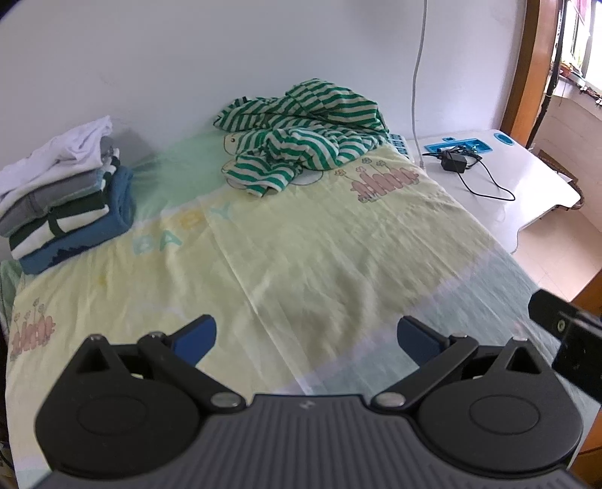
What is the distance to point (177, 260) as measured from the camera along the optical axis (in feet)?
1.098

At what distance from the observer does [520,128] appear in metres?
0.955

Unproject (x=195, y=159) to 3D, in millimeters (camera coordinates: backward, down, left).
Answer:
(-490, -183, 215)

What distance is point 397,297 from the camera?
29.0cm

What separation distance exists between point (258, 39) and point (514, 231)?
0.703m

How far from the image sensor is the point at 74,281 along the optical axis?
0.312 meters

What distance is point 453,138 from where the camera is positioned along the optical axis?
80.5 centimetres

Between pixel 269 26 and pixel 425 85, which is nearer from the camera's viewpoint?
pixel 269 26

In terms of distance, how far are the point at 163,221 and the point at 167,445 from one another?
0.399 meters

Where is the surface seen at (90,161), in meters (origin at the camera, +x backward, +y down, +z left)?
(-0.271, -0.122, 0.282)

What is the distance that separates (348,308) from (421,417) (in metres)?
0.231

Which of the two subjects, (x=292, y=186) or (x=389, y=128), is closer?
(x=292, y=186)

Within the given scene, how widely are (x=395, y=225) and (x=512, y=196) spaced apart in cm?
53.2

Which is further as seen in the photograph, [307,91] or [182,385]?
[307,91]

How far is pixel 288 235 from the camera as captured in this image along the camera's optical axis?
1.165 ft

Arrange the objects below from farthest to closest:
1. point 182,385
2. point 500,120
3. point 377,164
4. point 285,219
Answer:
point 500,120, point 377,164, point 285,219, point 182,385

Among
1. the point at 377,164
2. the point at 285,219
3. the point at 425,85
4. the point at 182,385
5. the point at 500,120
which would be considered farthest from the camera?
the point at 500,120

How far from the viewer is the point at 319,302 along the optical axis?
11.49 inches

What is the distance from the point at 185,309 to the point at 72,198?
23.7cm

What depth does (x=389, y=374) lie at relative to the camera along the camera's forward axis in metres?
0.234

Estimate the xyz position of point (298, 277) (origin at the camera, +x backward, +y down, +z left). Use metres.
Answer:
(-0.313, 0.025, 0.009)

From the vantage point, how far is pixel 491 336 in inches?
9.82

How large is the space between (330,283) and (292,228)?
3.82 inches
